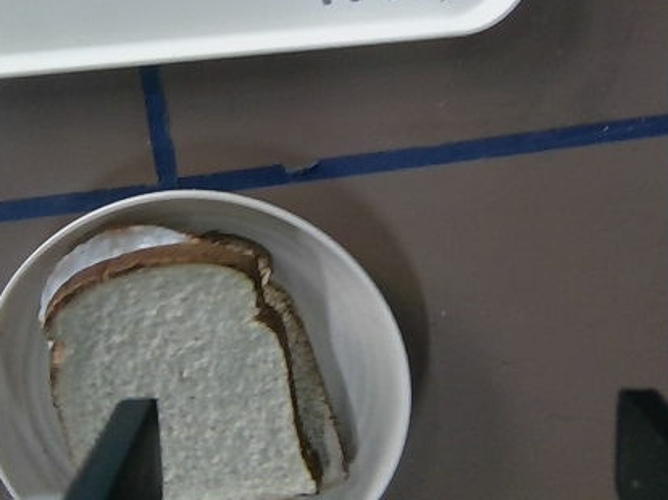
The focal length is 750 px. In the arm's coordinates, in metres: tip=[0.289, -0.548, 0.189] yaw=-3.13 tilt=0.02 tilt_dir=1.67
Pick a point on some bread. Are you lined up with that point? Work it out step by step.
Bread: pixel (175, 316)
Where the gripper would land: (353, 209)
Error right in the image ≈ -0.075 m
Error up in the image ≈ -0.033 m
Image right, in the arm's axes = (cos(yaw), sin(yaw)) = (cos(-3.13), sin(-3.13)) = (-1.000, -0.012)
Image up, in the arm's axes = (-sin(yaw), cos(yaw)) = (0.012, -1.000)
Move = error right * image right + error up * image up = -0.075 * (-1.000, -0.012) + (-0.033) * (0.012, -1.000) = (0.075, 0.034) m
New position = tip + move = (0.289, -0.548) + (0.075, 0.034) = (0.364, -0.514) m
Length of the move = sqrt(0.075^2 + 0.034^2) = 0.082 m
Lined up (within 0.02 m)? 0.082 >= 0.02, so no
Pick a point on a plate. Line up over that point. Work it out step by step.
Plate: pixel (347, 316)
Where the gripper would land: (353, 209)
Error right in the image ≈ -0.004 m
Error up in the image ≈ -0.050 m
Image right, in the arm's axes = (cos(yaw), sin(yaw)) = (cos(-3.13), sin(-3.13)) = (-1.000, -0.012)
Image up, in the arm's axes = (-sin(yaw), cos(yaw)) = (0.012, -1.000)
Move = error right * image right + error up * image up = -0.004 * (-1.000, -0.012) + (-0.050) * (0.012, -1.000) = (0.003, 0.050) m
New position = tip + move = (0.289, -0.548) + (0.003, 0.050) = (0.292, -0.498) m
Length of the move = sqrt(0.003^2 + 0.050^2) = 0.050 m
Lined up before moving (within 0.02 m)? 0.050 >= 0.02, so no
